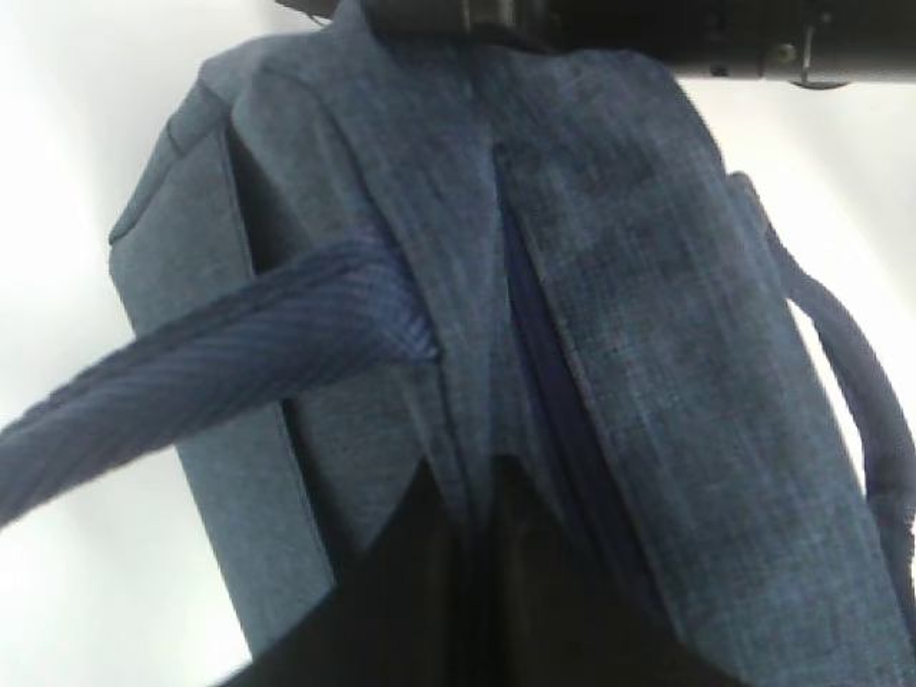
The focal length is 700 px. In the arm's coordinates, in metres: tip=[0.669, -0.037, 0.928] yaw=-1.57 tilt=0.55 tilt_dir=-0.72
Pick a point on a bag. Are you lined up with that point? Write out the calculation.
Bag: pixel (644, 286)
Spot straight below the gripper: (311, 419)
Gap right in the picture ≈ 0.018 m
Gap up in the picture ≈ 0.036 m
Picture right, in the arm's axes = (cos(yaw), sin(yaw)) = (cos(-1.57), sin(-1.57)) = (0.001, -1.000)
Picture up, in the arm's axes = (-sin(yaw), cos(yaw)) = (1.000, 0.001)
Move = gap right · picture right + gap up · picture up = 0.018 · (0.001, -1.000) + 0.036 · (1.000, 0.001) = (0.036, -0.018) m
Target = tip + move = (0.669, -0.037) + (0.036, -0.018) = (0.705, -0.055) m
Distance to move = √(0.036² + (-0.018)²) = 0.040 m
Lined up (within 0.02 m)? 0.040 ≥ 0.02, so no
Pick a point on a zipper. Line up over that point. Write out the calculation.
Zipper: pixel (537, 359)
Spot straight below the gripper: (311, 419)
Gap right in the picture ≈ 0.002 m
Gap up in the picture ≈ 0.025 m
Picture right, in the arm's axes = (cos(yaw), sin(yaw)) = (cos(-1.57), sin(-1.57)) = (0.001, -1.000)
Picture up, in the arm's axes = (-sin(yaw), cos(yaw)) = (1.000, 0.001)
Move = gap right · picture right + gap up · picture up = 0.002 · (0.001, -1.000) + 0.025 · (1.000, 0.001) = (0.025, -0.002) m
Target = tip + move = (0.669, -0.037) + (0.025, -0.002) = (0.694, -0.039) m
Distance to move = √(0.025² + (-0.002)²) = 0.025 m
Lined up already (within 0.02 m)? 0.025 ≥ 0.02, so no
